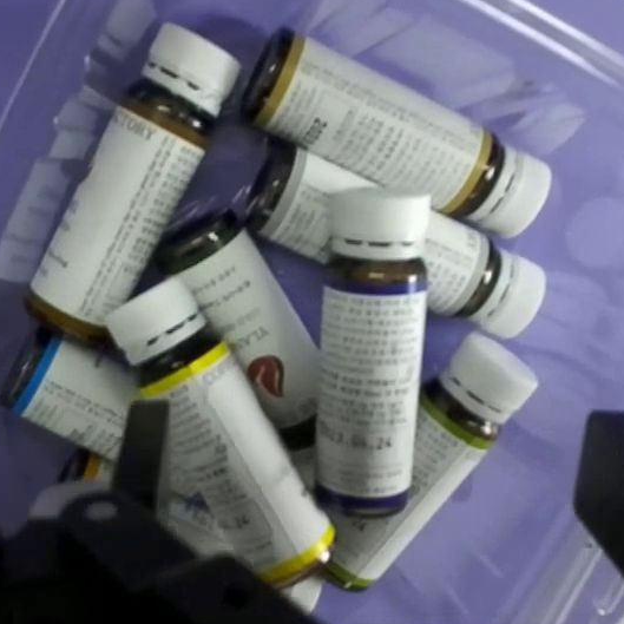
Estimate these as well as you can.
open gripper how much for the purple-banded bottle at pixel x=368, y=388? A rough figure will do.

24 millimetres

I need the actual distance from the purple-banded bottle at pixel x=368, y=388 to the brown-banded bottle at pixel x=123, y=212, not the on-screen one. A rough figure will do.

71 millimetres

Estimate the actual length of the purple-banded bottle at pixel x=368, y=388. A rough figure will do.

82 millimetres

